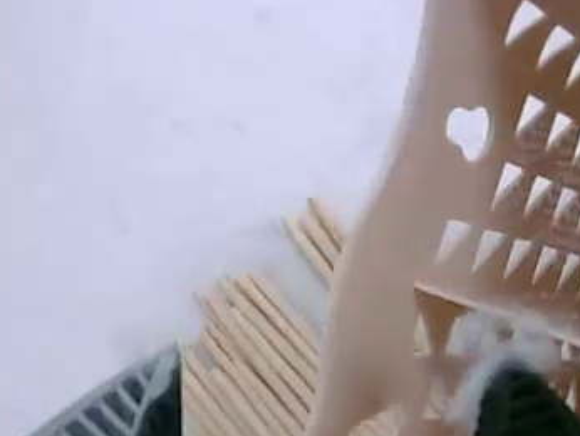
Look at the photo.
Operator: Give me the range from the camera to pixel (289, 260).
Robot: 306 millimetres
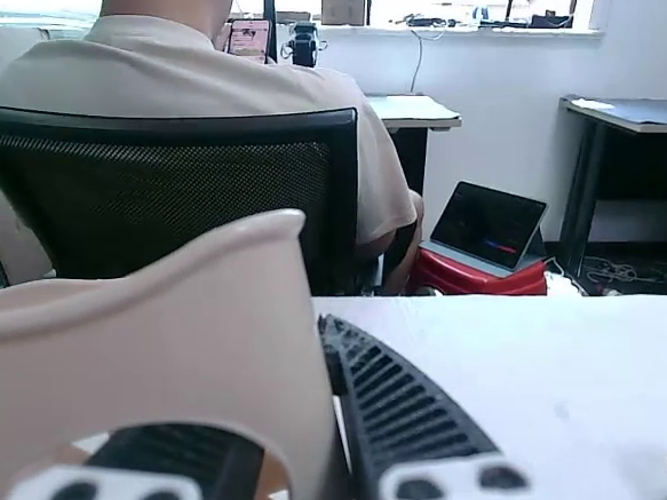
Operator: Give me the range from the camera to pixel (86, 159).
Robot: 464 millimetres
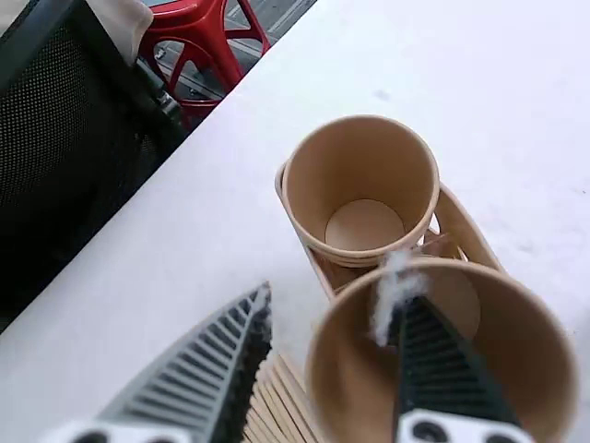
Operator: Give me the range from the camera to pixel (494, 154).
Robot: 346 millimetres
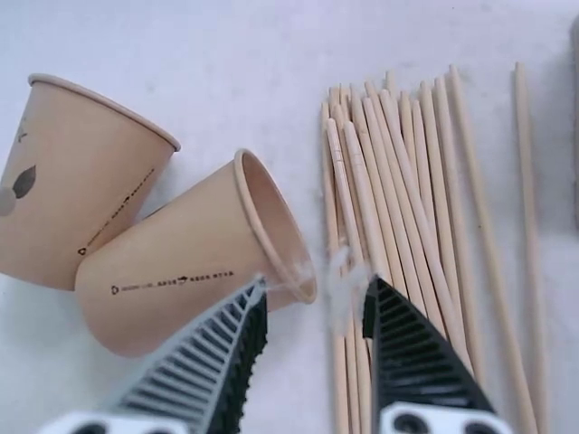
Operator: Give me the range from the camera to pixel (65, 219).
Robot: 168 millimetres
